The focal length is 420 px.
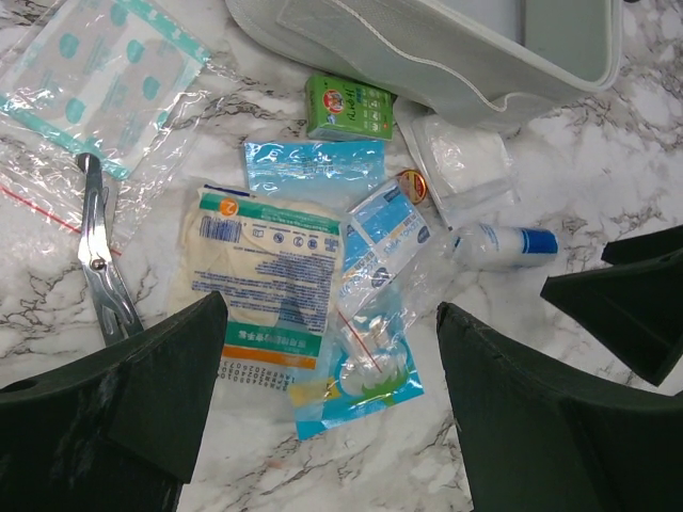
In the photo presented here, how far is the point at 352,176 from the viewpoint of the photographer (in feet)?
0.90

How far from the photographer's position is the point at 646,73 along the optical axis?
472 millimetres

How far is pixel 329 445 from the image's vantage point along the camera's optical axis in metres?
0.27

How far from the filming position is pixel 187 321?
11.9cm

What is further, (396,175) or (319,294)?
(396,175)

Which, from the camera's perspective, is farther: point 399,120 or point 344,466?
point 399,120

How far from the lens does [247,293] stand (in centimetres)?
23.4

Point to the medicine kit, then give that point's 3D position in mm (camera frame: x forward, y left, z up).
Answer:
(448, 75), at (235, -59, 105)

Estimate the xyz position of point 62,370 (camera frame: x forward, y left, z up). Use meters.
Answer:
(0.085, 0.058, -0.023)

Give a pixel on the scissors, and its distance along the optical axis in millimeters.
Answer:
(99, 251), 210 millimeters

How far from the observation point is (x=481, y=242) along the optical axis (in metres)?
0.34

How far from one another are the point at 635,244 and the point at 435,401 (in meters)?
0.18

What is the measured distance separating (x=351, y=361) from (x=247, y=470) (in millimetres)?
87

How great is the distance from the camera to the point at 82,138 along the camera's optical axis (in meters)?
0.21

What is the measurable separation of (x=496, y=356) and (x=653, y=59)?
0.57 metres

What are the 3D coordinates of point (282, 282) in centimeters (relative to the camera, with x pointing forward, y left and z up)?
(23.7, 3.5, -1.2)

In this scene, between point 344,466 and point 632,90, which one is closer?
point 344,466

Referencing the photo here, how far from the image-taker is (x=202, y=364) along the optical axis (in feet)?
0.42

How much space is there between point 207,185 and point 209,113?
0.145 ft
